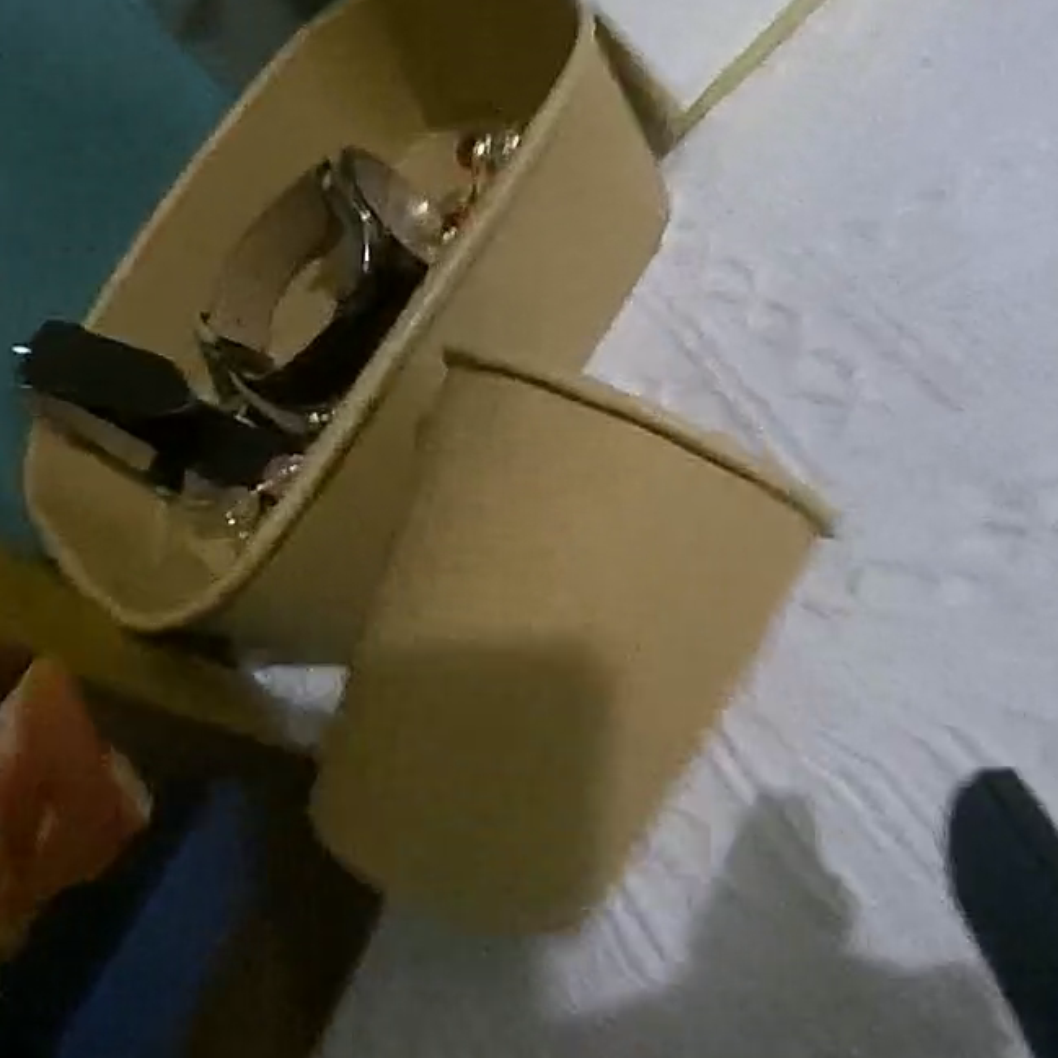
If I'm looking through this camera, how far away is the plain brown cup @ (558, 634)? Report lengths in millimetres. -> 148 mm
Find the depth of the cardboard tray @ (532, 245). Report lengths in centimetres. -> 19.9 cm
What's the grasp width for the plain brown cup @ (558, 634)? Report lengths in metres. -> 0.062 m
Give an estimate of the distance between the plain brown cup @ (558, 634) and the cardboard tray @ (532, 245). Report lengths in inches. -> 3.5 in
